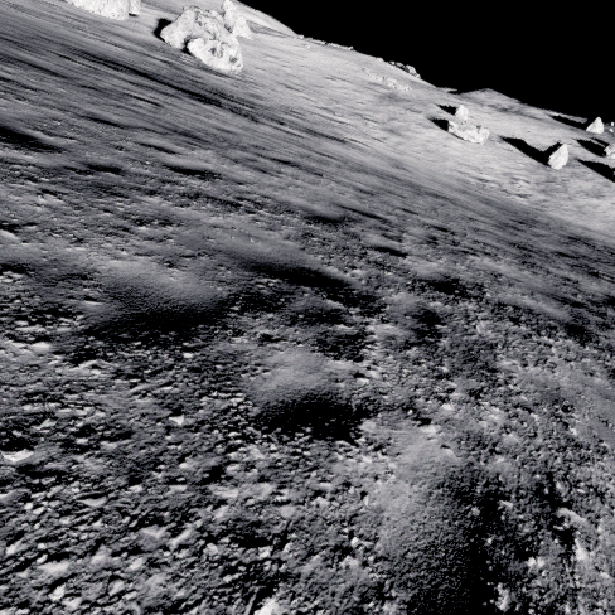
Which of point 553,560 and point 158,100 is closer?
point 553,560

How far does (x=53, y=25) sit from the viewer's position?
1646 centimetres

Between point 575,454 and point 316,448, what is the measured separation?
212cm

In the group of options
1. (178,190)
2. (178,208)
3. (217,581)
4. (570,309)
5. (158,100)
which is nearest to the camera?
(217,581)

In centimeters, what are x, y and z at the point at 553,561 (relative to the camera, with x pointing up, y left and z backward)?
(-128, -125, -209)

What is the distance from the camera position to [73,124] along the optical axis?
604cm

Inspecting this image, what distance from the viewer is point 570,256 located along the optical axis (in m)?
12.7

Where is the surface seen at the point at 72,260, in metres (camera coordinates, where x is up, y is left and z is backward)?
(0.35, 1.66, -2.93)

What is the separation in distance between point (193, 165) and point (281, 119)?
13.6 metres

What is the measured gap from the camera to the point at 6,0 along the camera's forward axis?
58.7ft

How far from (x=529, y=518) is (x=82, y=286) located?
120 inches

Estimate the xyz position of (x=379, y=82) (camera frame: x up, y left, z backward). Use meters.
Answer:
(24.14, -7.77, -41.08)

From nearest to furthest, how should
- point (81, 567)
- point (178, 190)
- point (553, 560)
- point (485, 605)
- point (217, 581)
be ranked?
1. point (81, 567)
2. point (217, 581)
3. point (485, 605)
4. point (553, 560)
5. point (178, 190)

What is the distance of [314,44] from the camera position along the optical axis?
149 feet

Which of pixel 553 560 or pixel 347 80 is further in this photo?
pixel 347 80

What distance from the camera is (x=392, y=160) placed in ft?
68.5

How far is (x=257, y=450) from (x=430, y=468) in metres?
1.02

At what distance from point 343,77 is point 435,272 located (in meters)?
38.4

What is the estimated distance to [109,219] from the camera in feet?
12.1

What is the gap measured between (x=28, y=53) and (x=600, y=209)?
35.5 meters

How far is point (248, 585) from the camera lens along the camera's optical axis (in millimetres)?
1540

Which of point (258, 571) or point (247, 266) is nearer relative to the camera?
point (258, 571)

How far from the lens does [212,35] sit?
2342 centimetres
